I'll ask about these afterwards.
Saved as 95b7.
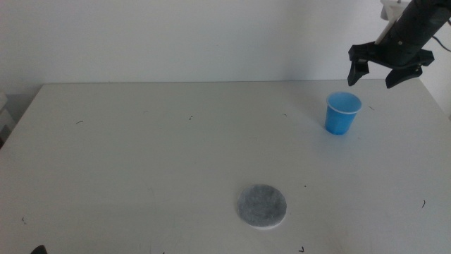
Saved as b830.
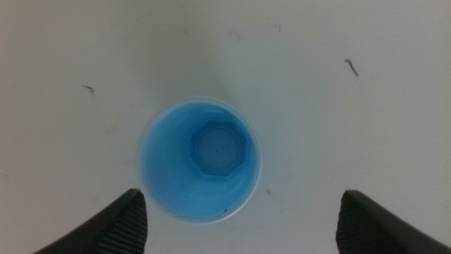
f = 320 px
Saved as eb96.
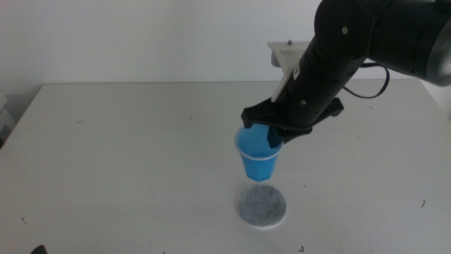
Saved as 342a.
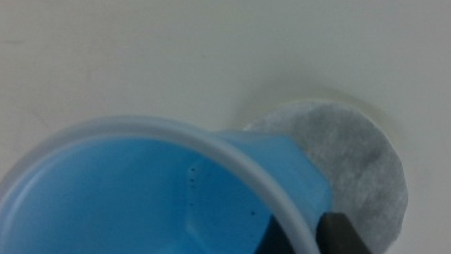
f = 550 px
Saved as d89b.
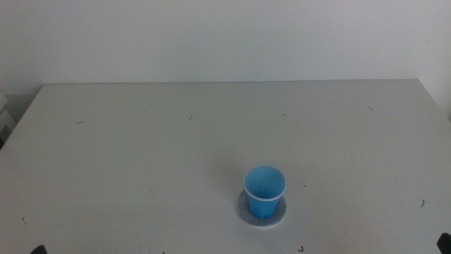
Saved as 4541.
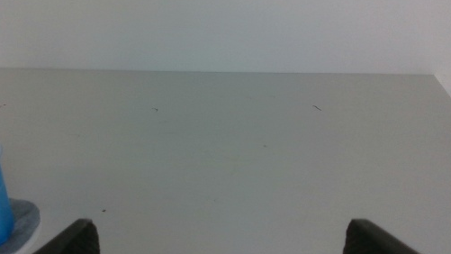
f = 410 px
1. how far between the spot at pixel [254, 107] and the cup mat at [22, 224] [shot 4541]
312 millimetres
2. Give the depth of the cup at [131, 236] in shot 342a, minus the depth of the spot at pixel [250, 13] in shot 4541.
-435 millimetres
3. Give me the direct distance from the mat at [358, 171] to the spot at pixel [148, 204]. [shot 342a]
116 millimetres
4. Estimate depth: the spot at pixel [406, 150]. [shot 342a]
256 millimetres
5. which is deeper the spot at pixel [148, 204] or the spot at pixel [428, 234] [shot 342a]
The spot at pixel [428, 234]
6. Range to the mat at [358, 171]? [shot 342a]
255 millimetres
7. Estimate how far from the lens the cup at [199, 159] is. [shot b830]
263 millimetres
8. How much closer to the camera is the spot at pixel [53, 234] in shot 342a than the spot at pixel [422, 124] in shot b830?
95 millimetres
